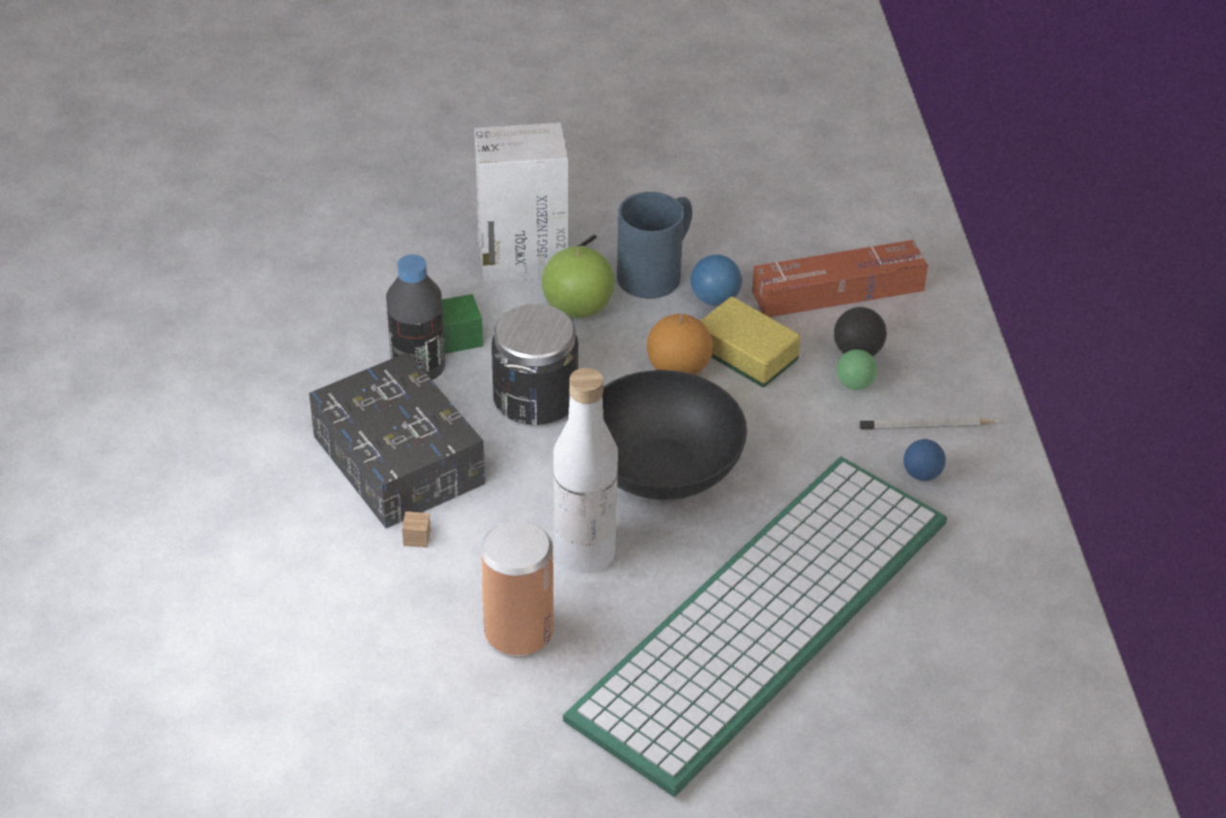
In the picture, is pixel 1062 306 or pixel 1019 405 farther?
pixel 1062 306

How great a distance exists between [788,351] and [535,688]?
0.51m

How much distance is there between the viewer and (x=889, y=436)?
2235mm

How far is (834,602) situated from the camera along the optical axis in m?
2.05

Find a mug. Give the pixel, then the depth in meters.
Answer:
(651, 243), 2.329 meters

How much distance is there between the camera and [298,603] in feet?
6.75

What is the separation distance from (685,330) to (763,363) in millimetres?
90

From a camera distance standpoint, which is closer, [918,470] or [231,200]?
[918,470]

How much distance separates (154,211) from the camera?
8.139 ft

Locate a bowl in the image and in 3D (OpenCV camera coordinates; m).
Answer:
(672, 433), at (0.062, 0.025, 2.225)

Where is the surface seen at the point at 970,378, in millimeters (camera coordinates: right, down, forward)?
(382, -32, 2299)

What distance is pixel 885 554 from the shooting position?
2094 millimetres

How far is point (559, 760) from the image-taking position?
1.93m

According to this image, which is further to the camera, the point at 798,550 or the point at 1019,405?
the point at 1019,405

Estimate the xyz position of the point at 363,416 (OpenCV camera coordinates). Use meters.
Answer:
(-0.249, 0.007, 2.152)

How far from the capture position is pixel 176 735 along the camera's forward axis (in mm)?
1945

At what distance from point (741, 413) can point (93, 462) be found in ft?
2.17

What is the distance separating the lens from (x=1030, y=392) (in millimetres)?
3277

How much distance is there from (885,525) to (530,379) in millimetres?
386
